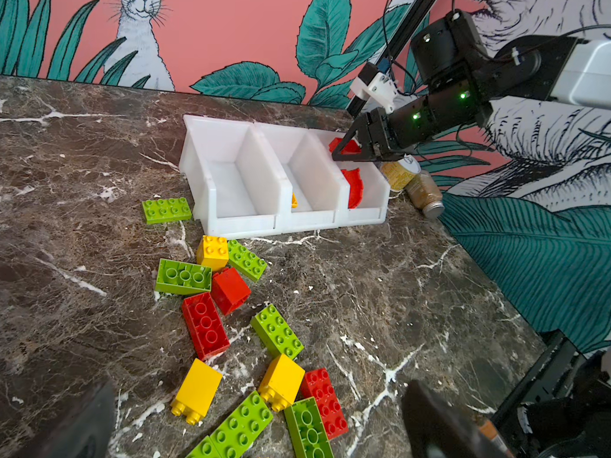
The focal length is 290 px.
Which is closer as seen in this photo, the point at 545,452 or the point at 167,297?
the point at 167,297

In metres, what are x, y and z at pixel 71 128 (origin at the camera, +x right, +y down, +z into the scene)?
(-0.351, -0.141, 0.389)

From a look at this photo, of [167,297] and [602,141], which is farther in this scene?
[602,141]

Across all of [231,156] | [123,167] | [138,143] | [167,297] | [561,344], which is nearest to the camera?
[167,297]

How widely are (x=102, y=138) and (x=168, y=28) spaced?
248 millimetres

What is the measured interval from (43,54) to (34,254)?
0.355m

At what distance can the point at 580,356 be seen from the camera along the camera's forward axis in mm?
681

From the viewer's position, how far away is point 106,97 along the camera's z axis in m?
0.462

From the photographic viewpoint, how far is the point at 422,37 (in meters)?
0.425

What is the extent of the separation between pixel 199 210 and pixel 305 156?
242mm

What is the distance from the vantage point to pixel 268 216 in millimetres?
430

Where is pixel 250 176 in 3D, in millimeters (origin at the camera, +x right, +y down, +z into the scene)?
(-95, -83, 488)

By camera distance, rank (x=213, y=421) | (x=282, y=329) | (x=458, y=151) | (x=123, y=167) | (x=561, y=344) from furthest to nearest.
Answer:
(x=458, y=151), (x=561, y=344), (x=123, y=167), (x=282, y=329), (x=213, y=421)

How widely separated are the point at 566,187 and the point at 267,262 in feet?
2.057

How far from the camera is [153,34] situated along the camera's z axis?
19.81 inches

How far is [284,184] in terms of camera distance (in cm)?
43.2

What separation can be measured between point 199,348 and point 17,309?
18.1cm

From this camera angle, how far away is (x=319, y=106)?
90.8cm

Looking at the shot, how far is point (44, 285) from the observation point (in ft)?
0.878

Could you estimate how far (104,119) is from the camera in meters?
0.433

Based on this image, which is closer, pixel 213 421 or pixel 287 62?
pixel 213 421

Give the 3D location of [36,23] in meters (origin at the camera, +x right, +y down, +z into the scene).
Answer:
(-0.414, -0.298, 0.389)

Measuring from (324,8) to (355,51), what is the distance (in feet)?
0.559
